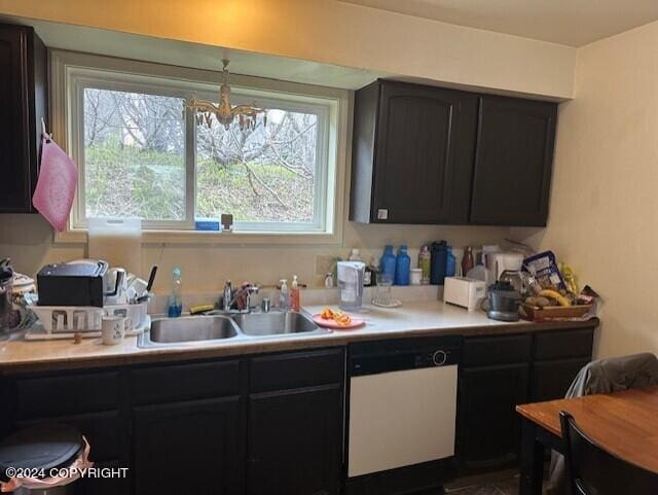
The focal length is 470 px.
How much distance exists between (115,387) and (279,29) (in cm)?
162

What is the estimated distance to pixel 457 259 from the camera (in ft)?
9.89

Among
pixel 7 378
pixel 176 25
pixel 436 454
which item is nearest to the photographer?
pixel 7 378

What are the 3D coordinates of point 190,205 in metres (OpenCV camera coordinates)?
(-0.74, -0.23, 2.50)

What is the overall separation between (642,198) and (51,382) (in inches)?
108

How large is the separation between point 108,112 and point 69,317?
1076 mm

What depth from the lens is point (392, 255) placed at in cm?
282

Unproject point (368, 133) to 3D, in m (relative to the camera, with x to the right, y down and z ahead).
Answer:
(0.21, -0.62, 2.53)

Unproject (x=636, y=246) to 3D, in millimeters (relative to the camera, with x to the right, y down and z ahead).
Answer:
(1565, -5, 2377)

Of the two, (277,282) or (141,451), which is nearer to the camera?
(141,451)

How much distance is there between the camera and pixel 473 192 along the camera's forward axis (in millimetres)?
2660

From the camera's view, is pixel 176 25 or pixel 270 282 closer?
pixel 176 25

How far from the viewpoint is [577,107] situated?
2711mm

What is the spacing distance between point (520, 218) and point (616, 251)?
53cm

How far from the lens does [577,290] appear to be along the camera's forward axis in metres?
2.69

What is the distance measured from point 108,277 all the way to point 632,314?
2538mm

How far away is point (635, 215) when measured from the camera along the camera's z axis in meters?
2.38

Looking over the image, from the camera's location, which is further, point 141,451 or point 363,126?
point 363,126

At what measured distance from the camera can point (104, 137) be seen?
7.73ft

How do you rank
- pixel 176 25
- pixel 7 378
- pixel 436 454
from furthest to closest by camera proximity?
pixel 436 454 > pixel 176 25 > pixel 7 378

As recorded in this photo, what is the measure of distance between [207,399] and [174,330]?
0.53m

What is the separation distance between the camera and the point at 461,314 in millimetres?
2539

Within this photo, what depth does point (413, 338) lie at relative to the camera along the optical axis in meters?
2.20
